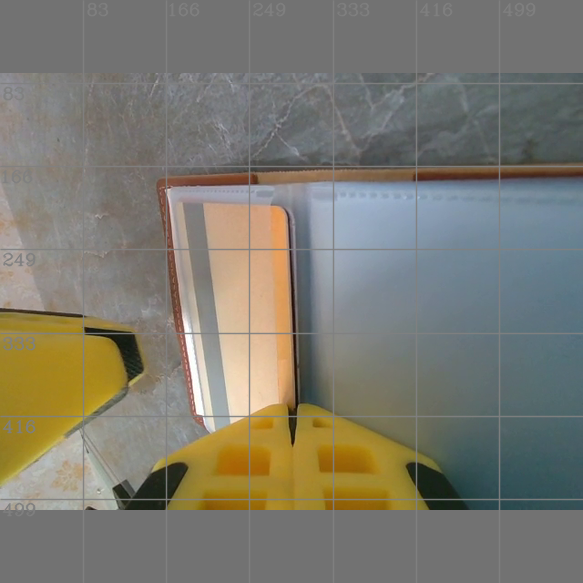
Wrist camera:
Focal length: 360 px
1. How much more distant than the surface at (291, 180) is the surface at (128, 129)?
6.1 cm
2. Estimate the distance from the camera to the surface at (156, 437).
24.8 cm
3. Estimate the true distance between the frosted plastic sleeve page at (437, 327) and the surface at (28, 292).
62.7 cm
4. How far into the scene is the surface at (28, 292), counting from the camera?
52.5 cm
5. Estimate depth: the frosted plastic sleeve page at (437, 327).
6.2 cm
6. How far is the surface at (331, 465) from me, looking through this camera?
7.2 cm
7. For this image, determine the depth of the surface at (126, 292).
20.4 cm
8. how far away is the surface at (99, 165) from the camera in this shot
17.8 cm
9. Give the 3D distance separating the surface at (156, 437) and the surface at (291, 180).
23.2 cm
